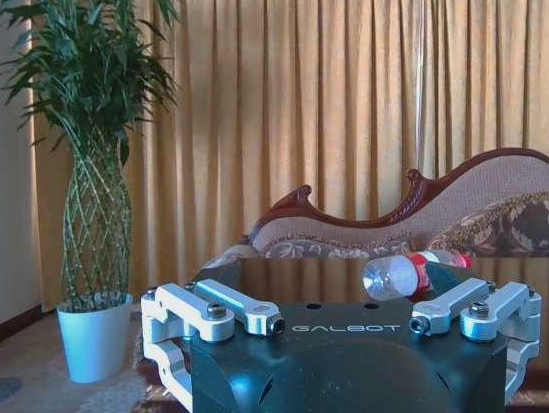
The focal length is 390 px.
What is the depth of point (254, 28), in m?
2.51
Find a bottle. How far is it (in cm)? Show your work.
Position in the image: (390, 277)
Opposite edges: (413, 253), (420, 292)
Size in pixels = sqrt((420 - 413)^2 + (292 - 253)^2) = 40 px
True size: about 6.0 cm
Distance = focal length * true size / size in pixels = 390 * 6.0 / 40 = 58.5 cm
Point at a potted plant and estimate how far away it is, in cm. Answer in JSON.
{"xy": [87, 65], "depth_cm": 174.4}
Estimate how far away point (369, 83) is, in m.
2.50
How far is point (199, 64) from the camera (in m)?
2.52
